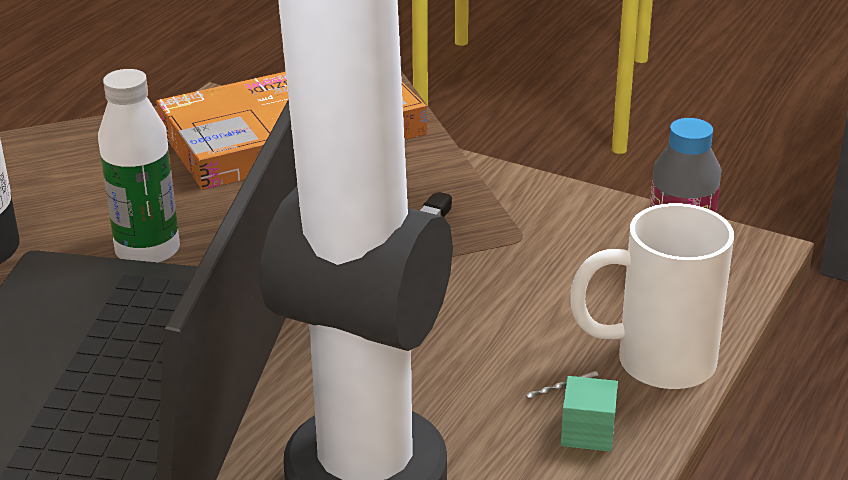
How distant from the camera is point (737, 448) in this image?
2.04 metres

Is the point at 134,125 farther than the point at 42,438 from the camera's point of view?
Yes

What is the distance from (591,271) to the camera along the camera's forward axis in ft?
3.11

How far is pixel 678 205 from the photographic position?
0.96m

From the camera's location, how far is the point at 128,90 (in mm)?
1024

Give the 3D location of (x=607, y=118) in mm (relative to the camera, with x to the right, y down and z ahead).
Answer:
(355, -235, 2828)

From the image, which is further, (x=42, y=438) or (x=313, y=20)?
(x=42, y=438)

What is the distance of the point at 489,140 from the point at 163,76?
0.71 meters

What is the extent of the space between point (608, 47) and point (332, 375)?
7.762ft

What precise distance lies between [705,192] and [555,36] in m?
2.12

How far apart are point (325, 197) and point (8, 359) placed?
1.145 feet

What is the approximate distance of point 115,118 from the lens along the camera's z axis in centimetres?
103.6

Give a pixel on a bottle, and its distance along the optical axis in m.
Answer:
[137,171], 1.050 m

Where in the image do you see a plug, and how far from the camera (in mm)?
(438,204), 1136 mm

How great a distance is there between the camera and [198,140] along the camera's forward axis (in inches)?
46.86

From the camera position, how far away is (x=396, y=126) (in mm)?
728

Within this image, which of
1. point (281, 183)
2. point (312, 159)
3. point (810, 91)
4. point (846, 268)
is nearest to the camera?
point (312, 159)

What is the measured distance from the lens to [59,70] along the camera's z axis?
3012mm

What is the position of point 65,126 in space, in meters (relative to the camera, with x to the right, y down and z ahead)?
(-0.311, -0.099, 1.271)
